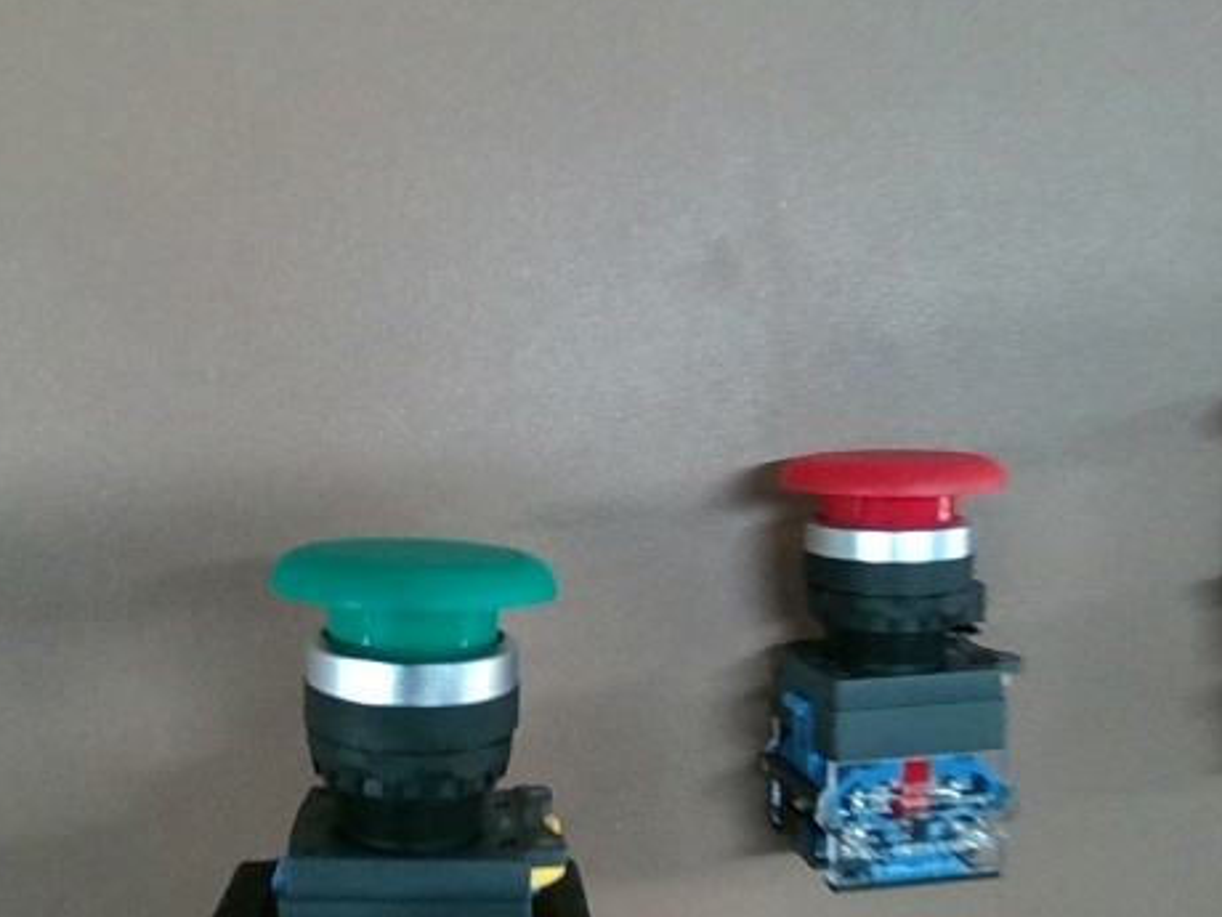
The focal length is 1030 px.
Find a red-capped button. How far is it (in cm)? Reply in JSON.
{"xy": [901, 490], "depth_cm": 17.5}
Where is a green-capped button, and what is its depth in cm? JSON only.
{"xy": [399, 596], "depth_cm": 13.0}
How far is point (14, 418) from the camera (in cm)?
19.7
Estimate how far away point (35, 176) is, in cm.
19.3
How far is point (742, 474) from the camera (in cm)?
20.4
